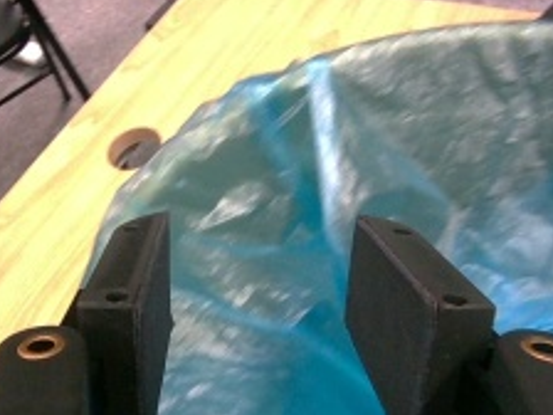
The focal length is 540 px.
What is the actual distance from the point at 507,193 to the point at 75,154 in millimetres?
383

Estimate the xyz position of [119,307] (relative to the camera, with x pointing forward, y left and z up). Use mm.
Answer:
(71, 22, -14)

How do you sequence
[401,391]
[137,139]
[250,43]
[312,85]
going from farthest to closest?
[250,43], [137,139], [312,85], [401,391]

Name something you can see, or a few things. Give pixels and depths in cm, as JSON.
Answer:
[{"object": "bag", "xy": [480, 193], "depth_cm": 18.6}]

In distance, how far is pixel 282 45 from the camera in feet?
1.677

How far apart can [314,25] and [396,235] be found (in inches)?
17.97

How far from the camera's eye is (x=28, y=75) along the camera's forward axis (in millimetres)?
1530

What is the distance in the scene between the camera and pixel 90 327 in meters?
0.071

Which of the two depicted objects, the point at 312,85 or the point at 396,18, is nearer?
the point at 312,85

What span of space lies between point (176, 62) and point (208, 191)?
0.378m

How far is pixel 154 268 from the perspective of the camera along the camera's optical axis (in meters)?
0.087

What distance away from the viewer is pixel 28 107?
1.467m

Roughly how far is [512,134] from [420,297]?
0.125m

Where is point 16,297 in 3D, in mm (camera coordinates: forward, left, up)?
(383, 198, -68)

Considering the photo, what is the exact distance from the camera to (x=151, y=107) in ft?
1.600

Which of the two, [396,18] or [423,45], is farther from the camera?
[396,18]

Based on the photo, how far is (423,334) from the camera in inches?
3.12

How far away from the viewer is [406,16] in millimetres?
508
